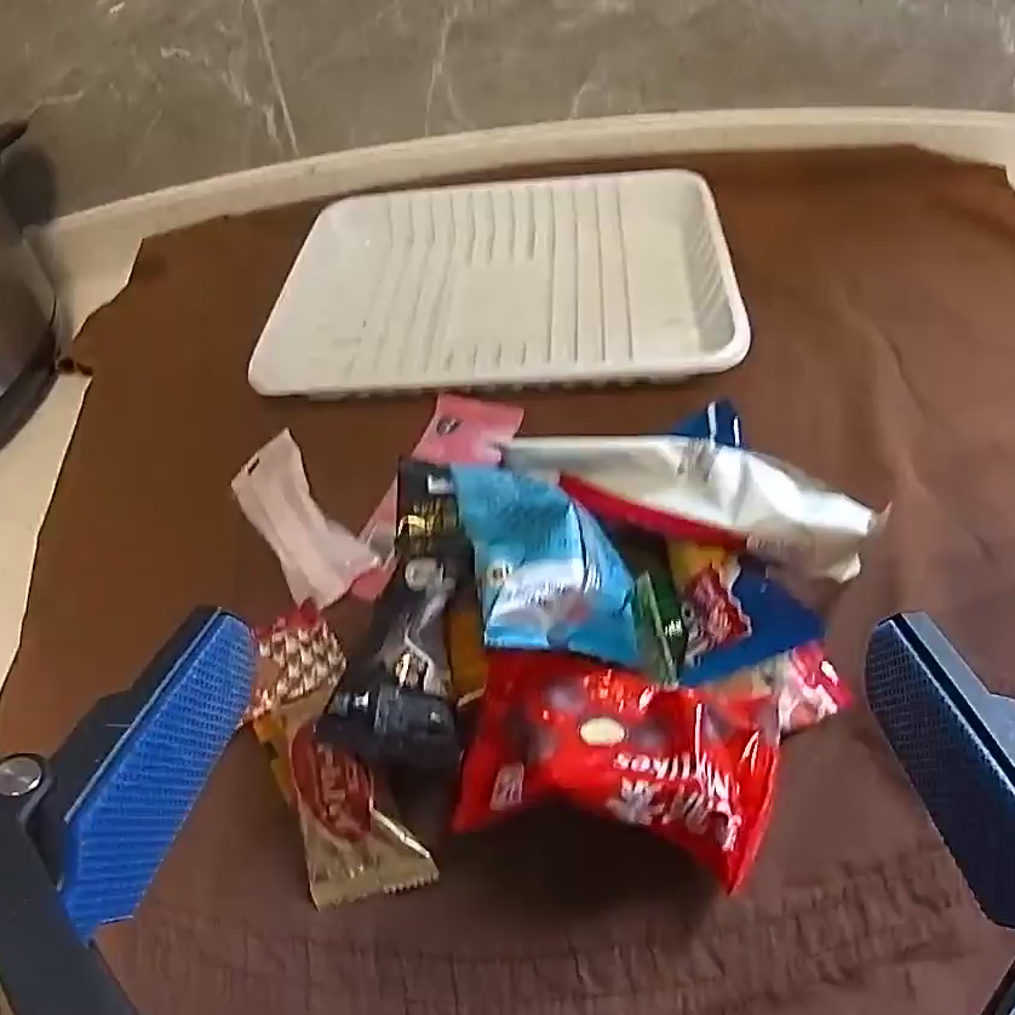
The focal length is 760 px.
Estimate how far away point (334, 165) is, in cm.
54.0
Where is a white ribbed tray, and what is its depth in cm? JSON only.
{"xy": [583, 275], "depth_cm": 48.9}
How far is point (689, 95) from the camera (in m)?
0.53
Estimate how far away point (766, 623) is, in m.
0.27
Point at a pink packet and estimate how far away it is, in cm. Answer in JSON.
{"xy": [469, 429], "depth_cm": 39.0}
